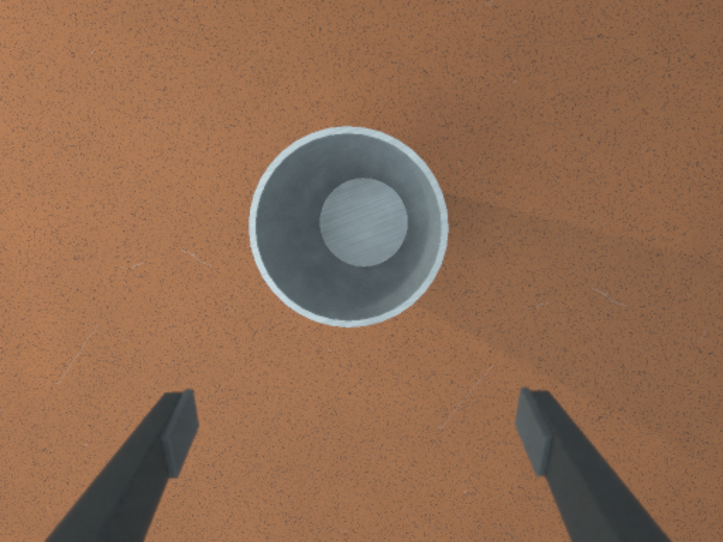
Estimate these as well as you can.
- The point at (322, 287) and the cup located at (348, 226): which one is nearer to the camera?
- The point at (322, 287), I think.
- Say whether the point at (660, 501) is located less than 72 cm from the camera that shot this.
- Yes.
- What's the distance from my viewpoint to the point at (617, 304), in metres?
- The depth is 0.331 m.
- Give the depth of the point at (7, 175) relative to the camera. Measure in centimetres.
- It's about 35.2 cm away.
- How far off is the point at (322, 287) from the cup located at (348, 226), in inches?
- I'd say 2.8 in.
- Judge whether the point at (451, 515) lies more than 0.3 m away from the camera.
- Yes.
